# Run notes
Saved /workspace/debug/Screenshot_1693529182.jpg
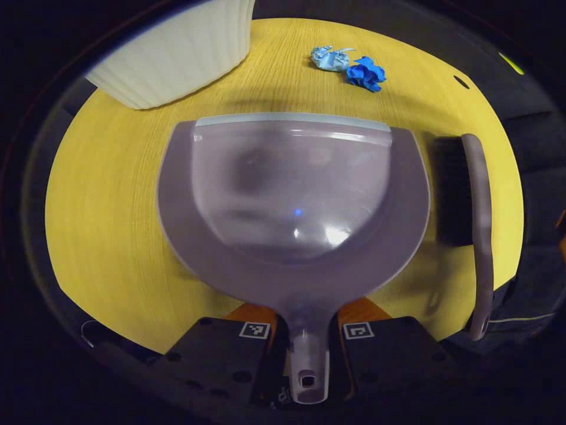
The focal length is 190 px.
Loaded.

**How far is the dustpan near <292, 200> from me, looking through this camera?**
15.5 cm

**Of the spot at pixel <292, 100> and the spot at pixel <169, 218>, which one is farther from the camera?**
the spot at pixel <292, 100>

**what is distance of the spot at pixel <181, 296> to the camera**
15.4 cm

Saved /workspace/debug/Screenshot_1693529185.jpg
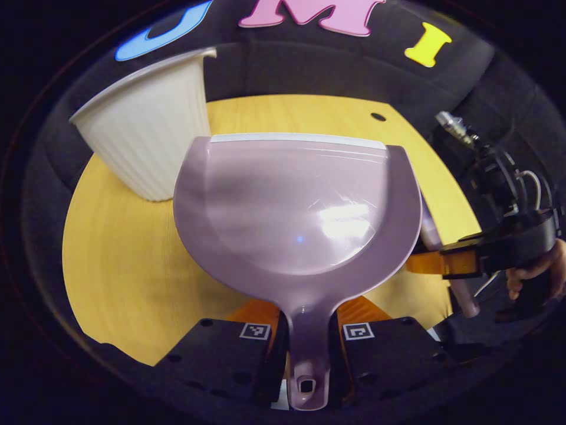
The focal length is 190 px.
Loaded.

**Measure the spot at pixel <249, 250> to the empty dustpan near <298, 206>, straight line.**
5.8 cm

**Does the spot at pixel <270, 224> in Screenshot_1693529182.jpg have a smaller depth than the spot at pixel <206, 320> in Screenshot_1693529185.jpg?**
no

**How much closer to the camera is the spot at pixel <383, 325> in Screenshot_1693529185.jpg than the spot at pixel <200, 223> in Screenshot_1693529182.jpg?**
8.0 cm

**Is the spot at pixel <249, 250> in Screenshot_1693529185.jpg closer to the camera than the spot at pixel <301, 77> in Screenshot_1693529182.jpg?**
yes

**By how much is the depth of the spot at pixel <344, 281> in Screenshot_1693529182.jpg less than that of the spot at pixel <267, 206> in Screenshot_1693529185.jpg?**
4.0 cm

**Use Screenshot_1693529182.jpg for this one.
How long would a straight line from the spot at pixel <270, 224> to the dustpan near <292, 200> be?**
2.8 cm

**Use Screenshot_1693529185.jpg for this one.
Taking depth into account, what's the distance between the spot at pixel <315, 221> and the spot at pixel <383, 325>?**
10.8 cm

